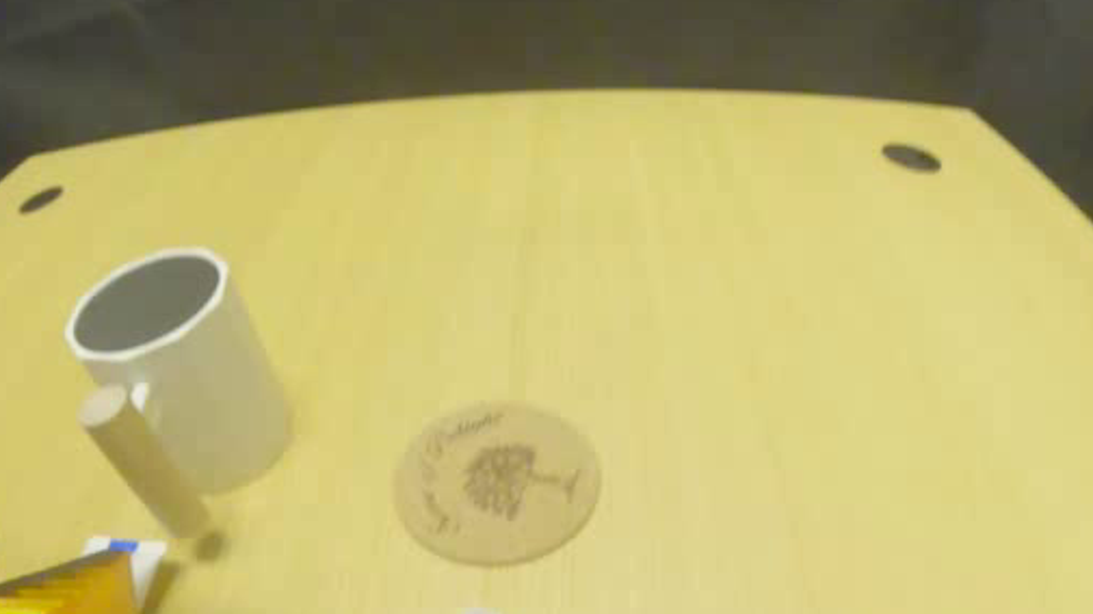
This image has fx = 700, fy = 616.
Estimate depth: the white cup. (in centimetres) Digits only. 23.7
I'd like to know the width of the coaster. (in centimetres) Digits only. 7.9
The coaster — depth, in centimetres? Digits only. 27.0
